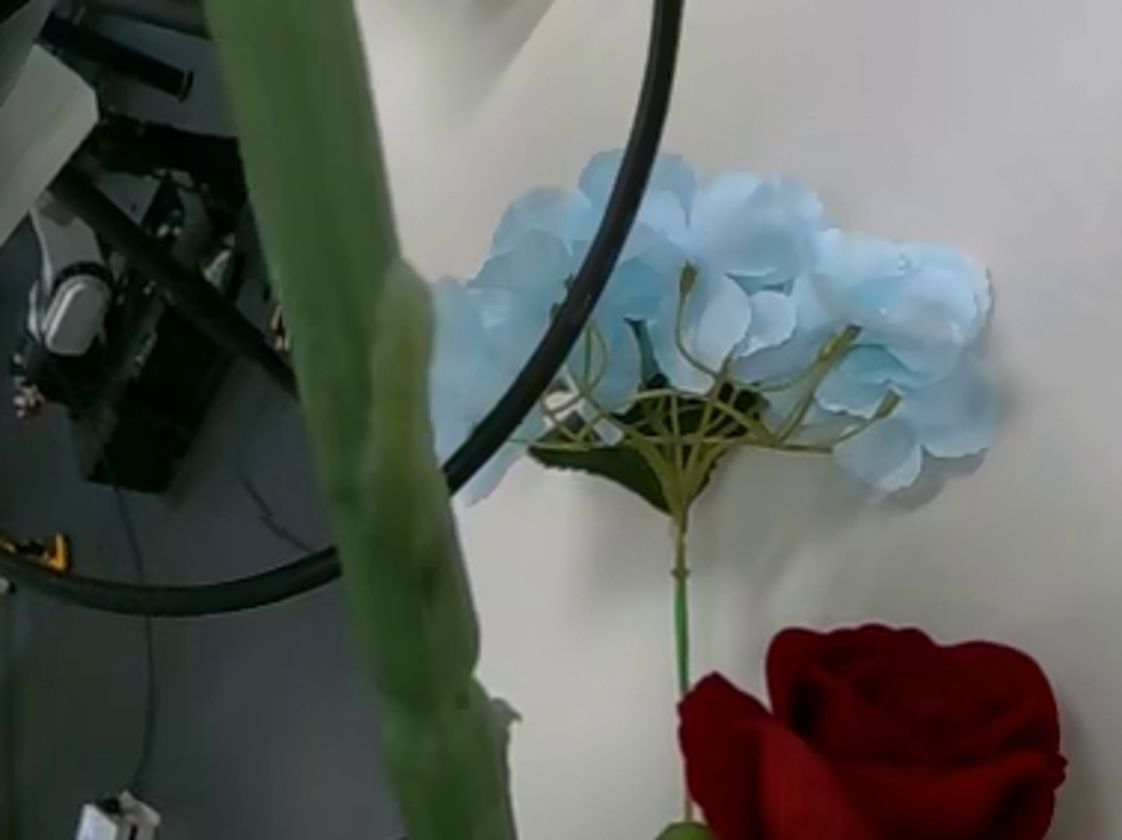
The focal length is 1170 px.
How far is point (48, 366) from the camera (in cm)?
270.4
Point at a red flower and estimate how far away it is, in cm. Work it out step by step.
Position in the image: (906, 802)
Edge pixels: (686, 781), (1047, 839)
Size in the image = sqrt((1047 - 686)^2 + (839 - 781)^2) = 366 px
Real size ≈ 7.6 cm
Distance from the camera = focal length * real size / size in the image = 1170 * 7.6 / 366 = 24.3 cm
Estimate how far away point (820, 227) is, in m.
0.326
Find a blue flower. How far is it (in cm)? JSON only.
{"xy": [728, 313], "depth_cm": 31.6}
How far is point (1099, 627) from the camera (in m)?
0.279
